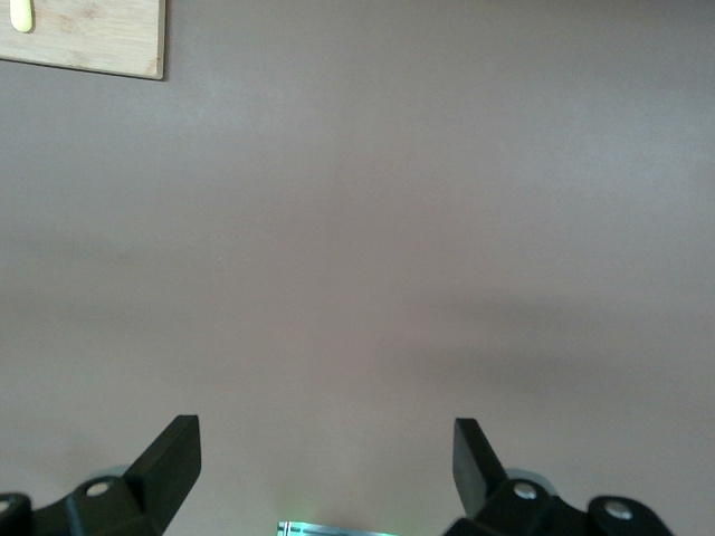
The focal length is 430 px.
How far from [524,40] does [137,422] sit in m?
0.754

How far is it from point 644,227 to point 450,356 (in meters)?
0.313

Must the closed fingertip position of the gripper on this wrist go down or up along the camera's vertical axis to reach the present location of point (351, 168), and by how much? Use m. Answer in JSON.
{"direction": "up", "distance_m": 0.192}

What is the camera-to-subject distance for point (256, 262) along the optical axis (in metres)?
0.593

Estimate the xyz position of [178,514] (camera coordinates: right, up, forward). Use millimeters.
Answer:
(-291, -391, 684)

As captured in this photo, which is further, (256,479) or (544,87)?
(256,479)

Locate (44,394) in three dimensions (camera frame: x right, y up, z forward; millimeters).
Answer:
(-473, -187, 640)

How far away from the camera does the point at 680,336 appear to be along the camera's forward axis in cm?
60.8

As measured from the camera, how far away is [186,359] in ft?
2.052

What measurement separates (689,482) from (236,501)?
702 mm

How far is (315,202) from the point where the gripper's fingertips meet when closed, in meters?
0.440

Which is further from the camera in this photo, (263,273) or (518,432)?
(518,432)

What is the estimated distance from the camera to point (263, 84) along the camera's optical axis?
0.543 meters

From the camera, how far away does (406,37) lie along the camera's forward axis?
529 millimetres

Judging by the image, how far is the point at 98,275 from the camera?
60.0 centimetres

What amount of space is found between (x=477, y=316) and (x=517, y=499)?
0.521m

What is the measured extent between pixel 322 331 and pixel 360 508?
0.301m

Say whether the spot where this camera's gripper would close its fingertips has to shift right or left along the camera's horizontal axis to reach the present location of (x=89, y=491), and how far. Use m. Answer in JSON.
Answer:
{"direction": "left", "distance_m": 0.059}

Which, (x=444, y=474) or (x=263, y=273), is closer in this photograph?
(x=263, y=273)

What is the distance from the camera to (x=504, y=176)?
22.21 inches

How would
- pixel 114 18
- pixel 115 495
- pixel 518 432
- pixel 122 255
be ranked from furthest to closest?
pixel 518 432 → pixel 122 255 → pixel 114 18 → pixel 115 495

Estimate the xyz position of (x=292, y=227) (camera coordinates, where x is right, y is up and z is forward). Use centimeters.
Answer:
(-9.2, 5.7, 58.2)

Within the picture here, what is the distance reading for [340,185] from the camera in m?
0.569

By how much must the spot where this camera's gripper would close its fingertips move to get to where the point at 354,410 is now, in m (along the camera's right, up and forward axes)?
(0.002, -0.149, 0.476)

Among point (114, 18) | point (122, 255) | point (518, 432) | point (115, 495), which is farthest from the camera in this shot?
point (518, 432)

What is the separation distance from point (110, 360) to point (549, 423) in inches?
25.77

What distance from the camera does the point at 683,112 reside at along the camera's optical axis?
544 millimetres
